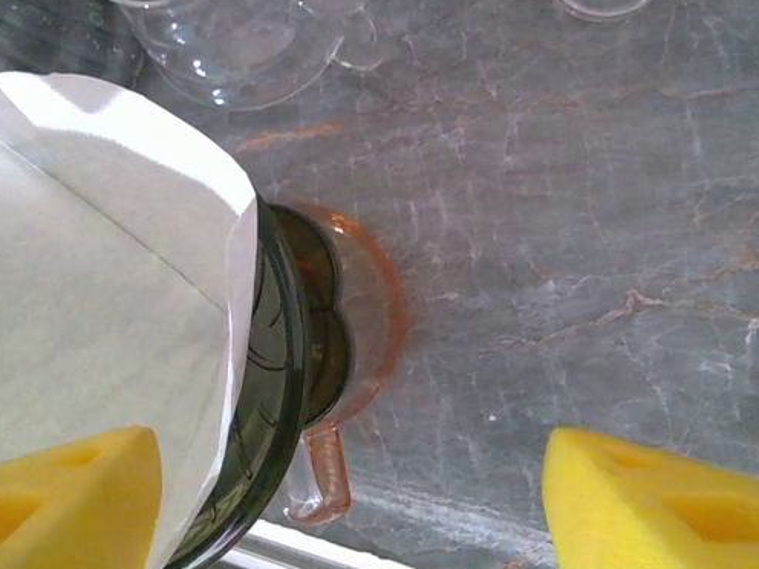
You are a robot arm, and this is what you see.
How far to the side of the end effector does the filter @ x=55, y=300 lie?
=> left 6.2 cm
how far in front of the tool tip is the filter @ x=55, y=300, along the approach
=> 3.6 cm
